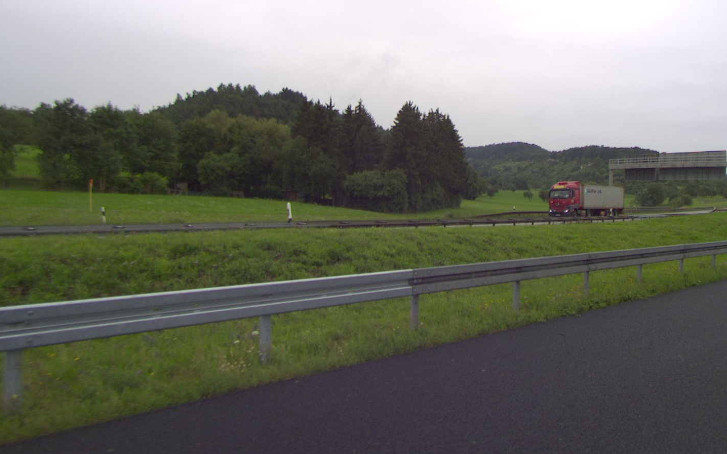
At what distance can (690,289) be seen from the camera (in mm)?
9176

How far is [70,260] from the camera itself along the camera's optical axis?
7.73 metres

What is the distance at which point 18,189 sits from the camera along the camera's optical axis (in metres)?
52.1

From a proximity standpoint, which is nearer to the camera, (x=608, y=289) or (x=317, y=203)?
(x=608, y=289)

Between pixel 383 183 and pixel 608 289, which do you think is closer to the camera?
pixel 608 289

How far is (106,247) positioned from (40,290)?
191 centimetres

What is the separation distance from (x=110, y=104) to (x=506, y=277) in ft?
233

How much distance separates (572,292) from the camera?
7.89 m

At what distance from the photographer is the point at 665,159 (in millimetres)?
75685

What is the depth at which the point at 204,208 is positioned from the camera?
50.3 m

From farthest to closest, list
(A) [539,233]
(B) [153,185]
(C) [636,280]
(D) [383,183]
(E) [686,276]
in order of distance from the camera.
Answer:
(D) [383,183] > (B) [153,185] > (A) [539,233] > (E) [686,276] > (C) [636,280]

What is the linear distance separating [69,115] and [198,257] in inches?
2353

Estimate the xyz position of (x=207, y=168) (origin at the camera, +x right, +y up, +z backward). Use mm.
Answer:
(-22691, 8361, -75895)

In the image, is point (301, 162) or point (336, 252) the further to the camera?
point (301, 162)

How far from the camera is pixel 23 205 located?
39418 millimetres

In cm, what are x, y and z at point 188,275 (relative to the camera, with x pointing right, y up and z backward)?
(-274, -73, -826)

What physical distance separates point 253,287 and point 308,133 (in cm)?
7300

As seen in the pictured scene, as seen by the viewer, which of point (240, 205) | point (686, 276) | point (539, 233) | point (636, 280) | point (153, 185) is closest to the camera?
point (636, 280)

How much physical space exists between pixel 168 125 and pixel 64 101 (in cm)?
2019

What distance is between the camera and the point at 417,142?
76224 millimetres

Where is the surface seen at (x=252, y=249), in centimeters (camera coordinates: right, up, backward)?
(-200, -39, -944)

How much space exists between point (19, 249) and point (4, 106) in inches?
2187

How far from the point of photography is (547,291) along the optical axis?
334 inches
